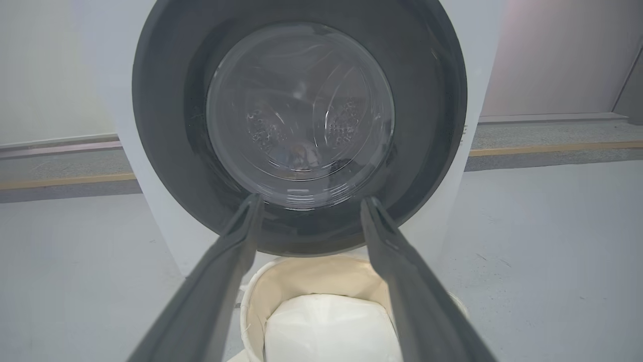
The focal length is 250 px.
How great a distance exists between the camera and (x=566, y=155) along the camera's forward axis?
48.99 inches

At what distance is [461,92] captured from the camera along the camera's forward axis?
0.33 metres

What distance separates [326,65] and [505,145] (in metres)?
1.22

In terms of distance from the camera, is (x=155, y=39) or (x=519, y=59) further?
(x=519, y=59)

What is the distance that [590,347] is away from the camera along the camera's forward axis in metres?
0.50

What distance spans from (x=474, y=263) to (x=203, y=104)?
809 mm

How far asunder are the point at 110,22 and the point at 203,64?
11.4 cm

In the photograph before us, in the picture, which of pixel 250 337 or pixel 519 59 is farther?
pixel 519 59

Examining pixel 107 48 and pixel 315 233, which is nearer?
pixel 107 48

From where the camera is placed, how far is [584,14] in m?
1.20

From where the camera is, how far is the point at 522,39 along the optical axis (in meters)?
1.25

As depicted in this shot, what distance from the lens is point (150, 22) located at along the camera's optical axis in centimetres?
27.8

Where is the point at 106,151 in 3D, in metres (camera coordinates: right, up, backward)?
(-1.169, 0.128, -1.278)

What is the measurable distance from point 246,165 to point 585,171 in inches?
60.79

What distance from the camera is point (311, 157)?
0.44 m

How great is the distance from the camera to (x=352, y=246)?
1.513 ft

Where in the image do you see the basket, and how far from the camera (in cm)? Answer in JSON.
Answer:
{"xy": [311, 277], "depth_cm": 52.8}

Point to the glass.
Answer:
(301, 156)

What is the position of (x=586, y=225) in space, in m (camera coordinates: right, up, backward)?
(0.925, -0.178, -0.820)

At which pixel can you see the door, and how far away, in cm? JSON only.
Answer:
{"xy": [301, 115], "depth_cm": 39.8}
